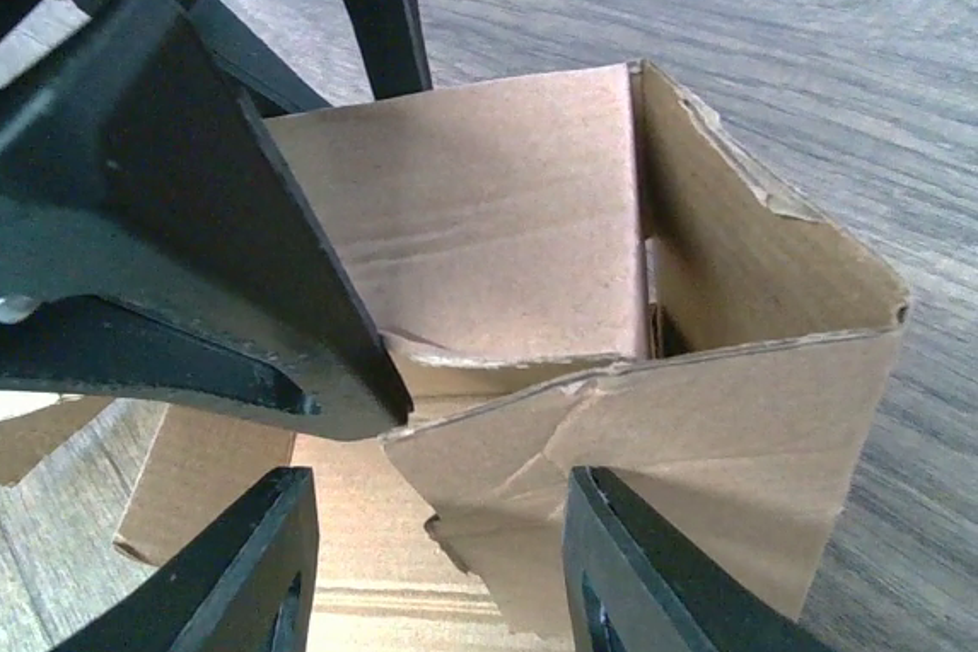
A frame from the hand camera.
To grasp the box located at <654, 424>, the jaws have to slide right.
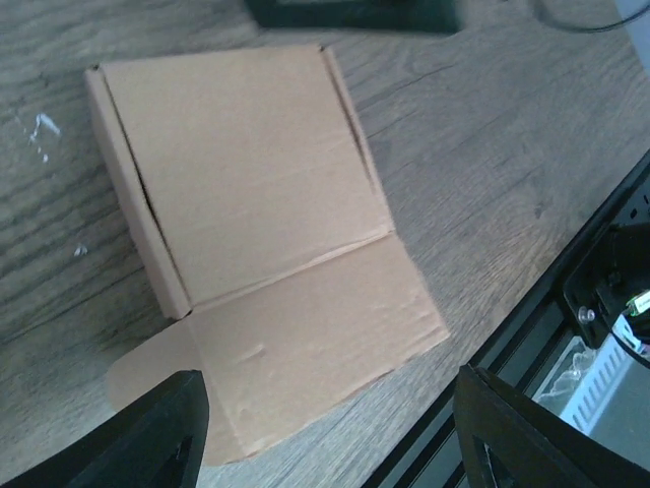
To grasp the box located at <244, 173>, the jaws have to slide left.
